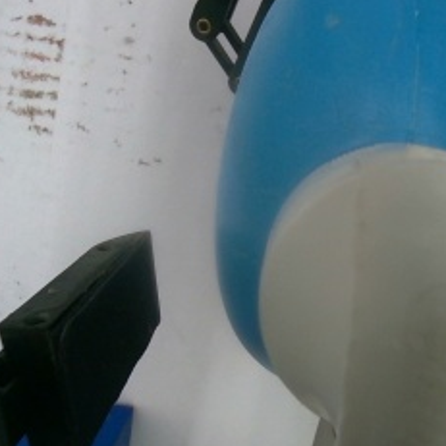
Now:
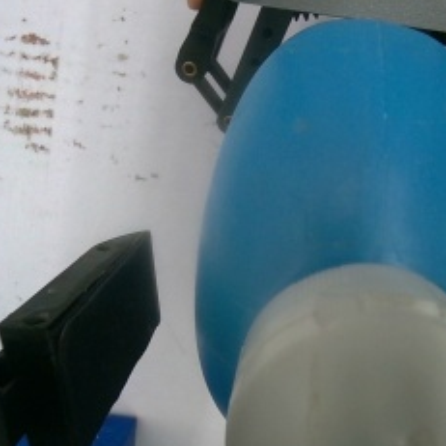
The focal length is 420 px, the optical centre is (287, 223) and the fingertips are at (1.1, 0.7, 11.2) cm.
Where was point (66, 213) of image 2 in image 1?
[68, 197]
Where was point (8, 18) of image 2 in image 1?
out of view
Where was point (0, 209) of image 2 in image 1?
[1, 191]
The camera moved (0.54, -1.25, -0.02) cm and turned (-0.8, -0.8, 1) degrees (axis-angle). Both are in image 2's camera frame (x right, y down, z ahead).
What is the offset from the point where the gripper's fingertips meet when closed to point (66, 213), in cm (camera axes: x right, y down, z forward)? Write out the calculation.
Match in image 1: (68, 197)
Lens distortion: small
With the camera's turn undone = (68, 197) rotated by (0.8, 0.8, -1) degrees = (75, 195)
Parallax in y = 195 - 213 = -18 px
Pixels from centre = 195 - 223 = -28 px
Depth = (focal length * move down - pixels from centre * move ahead) / parallax = (420 * (-1.25) - (-28) * (-0.02)) / (-18) = (-525 - 0.56) / (-18) = -525.56 / (-18) = 29.2 cm
Right of the camera = (x - centre x) * depth / focal length = (66 - 287) * 29.2 / 420 = -15.4 cm
Down from the camera = (y - centre y) * depth / focal length = (213 - 223) * 29.2 / 420 = -0.7 cm
From the fingertips = (right, down, depth) - fingertips = (-15.4, -0.7, 29.2) - (1.1, 0.7, 11.2) = (-16.5, -1.4, 18.0) cm
Between the fingers? no
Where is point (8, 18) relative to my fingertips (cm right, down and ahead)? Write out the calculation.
Match in image 1: out of view, so can't triangulate
Depth by eye: about 25.7 cm
Right of the camera: about -17.3 cm
Down from the camera: about -12.7 cm
From the fingertips = (right, down, depth) - fingertips = (-17.3, -12.7, 25.7) - (1.1, 0.7, 11.2) = (-18.4, -13.4, 14.5) cm
Between the fingers? no
